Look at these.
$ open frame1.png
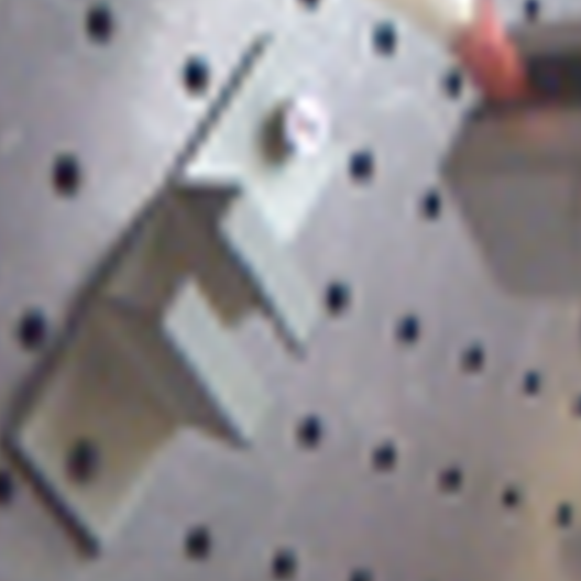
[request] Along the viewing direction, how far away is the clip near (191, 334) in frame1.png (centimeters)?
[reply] 21.6 centimeters.
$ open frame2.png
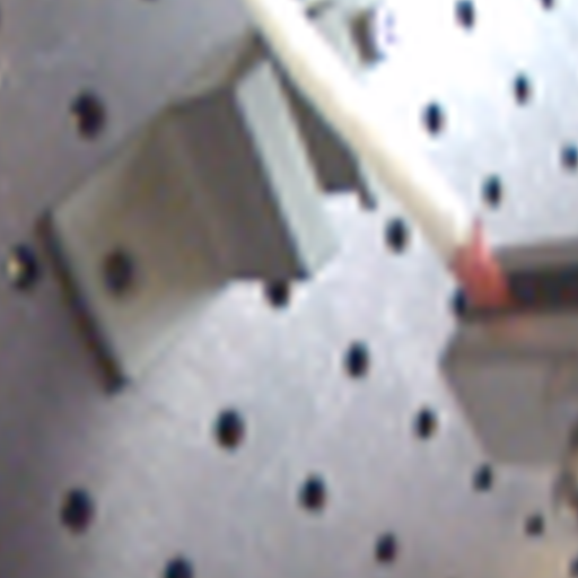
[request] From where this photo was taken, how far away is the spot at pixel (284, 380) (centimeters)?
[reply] Maybe 19.3 centimeters.
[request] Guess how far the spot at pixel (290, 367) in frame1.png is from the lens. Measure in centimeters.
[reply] The depth is 26.7 centimeters.
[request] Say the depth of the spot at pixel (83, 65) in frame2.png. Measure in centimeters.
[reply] I'd estimate 16.5 centimeters.
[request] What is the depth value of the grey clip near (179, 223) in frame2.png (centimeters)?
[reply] About 17.4 centimeters from the camera.
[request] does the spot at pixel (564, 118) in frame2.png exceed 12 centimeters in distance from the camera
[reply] yes
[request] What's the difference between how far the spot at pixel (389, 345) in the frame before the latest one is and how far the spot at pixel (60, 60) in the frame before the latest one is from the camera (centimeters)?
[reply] My estimate is 5.9 centimeters.
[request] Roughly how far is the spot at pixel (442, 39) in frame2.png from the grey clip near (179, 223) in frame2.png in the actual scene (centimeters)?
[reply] The distance is about 8.3 centimeters.
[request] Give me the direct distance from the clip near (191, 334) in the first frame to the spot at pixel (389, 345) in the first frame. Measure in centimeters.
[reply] I'd say 8.1 centimeters.
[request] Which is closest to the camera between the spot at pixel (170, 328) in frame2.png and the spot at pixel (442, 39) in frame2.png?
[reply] The spot at pixel (170, 328) in frame2.png is nearer.
